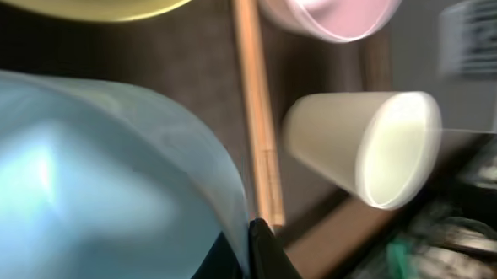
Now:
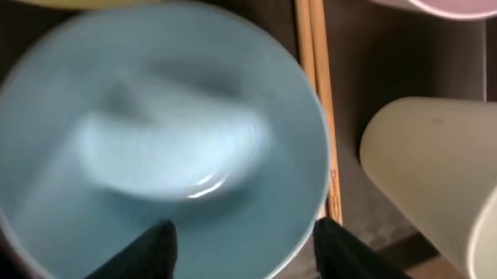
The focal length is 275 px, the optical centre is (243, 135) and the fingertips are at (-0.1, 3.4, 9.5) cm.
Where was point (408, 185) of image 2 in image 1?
[322, 147]
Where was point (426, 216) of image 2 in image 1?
[334, 164]
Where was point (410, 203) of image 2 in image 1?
[325, 160]
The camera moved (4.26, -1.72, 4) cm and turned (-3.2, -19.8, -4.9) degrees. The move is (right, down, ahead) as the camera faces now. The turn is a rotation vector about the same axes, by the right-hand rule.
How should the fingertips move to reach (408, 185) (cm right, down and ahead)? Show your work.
Match in image 1: (322, 147)
Lens distortion: small
With the camera's turn undone = (322, 147) rotated by (3.2, 19.8, 4.9) degrees = (440, 145)
Disparity in y = 145 − 185 = -40 px
Pixels from centre = 145 − 135 = 10 px
Depth = (focal length × move down − pixels from centre × move ahead) / disparity = (275 × (-1.72) − 10 × 4) / (-40) = (-473 − 40) / (-40) = -513 / (-40) = 12.8 cm
Right of the camera = (x − centre x) × depth / focal length = (408 − 243) × 12.8 / 275 = 7.7 cm
Down from the camera = (y − centre y) × depth / focal length = (185 − 135) × 12.8 / 275 = 2.3 cm
Offset = (right, down, depth) − fingertips = (7.7, 2.3, 12.8) − (-0.1, 3.4, 9.5) = (7.8, -1.1, 3.3) cm
Between the fingers? no
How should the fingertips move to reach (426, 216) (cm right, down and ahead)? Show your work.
Match in image 1: (334, 164)
Lens distortion: small
With the camera's turn undone = (334, 164) rotated by (3.2, 19.8, 4.9) degrees = (455, 167)
Disparity in y = 167 − 216 = -49 px
Pixels from centre = 167 − 135 = 32 px
Depth = (focal length × move down − pixels from centre × move ahead) / disparity = (275 × (-1.72) − 32 × 4) / (-49) = (-473 − 128) / (-49) = -601 / (-49) = 12.3 cm
Right of the camera = (x − centre x) × depth / focal length = (426 − 243) × 12.3 / 275 = 8.2 cm
Down from the camera = (y − centre y) × depth / focal length = (216 − 135) × 12.3 / 275 = 3.6 cm
Offset = (right, down, depth) − fingertips = (8.2, 3.6, 12.3) − (-0.1, 3.4, 9.5) = (8.3, 0.2, 2.8) cm
Between the fingers? no
